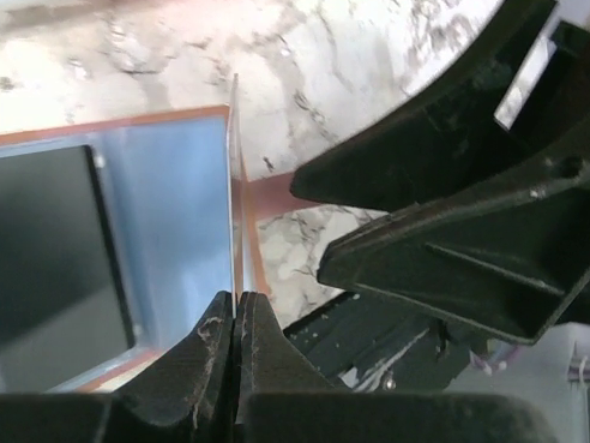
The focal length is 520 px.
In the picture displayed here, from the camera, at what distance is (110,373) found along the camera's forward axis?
8.10 inches

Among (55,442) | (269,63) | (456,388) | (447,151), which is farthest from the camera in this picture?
(456,388)

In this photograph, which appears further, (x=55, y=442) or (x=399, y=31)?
(x=399, y=31)

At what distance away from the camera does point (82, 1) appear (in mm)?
205

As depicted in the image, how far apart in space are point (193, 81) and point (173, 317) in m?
0.11

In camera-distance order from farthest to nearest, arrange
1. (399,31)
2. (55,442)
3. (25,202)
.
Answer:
(399,31) → (25,202) → (55,442)

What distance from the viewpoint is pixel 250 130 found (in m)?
0.28

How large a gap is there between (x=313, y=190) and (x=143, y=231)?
0.243 ft

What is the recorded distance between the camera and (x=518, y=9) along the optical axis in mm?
207

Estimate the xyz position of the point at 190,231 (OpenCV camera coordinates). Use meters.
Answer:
(-0.048, 0.004, 0.235)

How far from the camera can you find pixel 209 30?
0.834 ft

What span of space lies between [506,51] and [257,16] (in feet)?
0.43

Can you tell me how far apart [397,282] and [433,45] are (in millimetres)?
306

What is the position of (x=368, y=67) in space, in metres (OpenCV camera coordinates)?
(0.049, -0.104, 0.359)

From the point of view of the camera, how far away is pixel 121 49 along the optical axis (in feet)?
0.71

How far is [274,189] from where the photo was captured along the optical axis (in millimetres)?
290

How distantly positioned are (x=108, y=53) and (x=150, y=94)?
24 millimetres

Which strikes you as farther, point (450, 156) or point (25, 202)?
point (450, 156)

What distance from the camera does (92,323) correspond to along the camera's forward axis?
19.9 cm

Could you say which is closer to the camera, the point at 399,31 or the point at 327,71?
the point at 327,71

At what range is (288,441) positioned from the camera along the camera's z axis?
0.103ft

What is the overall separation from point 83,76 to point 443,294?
16.2 centimetres

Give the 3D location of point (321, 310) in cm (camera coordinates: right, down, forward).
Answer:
(1.6, 5.6, 32.7)
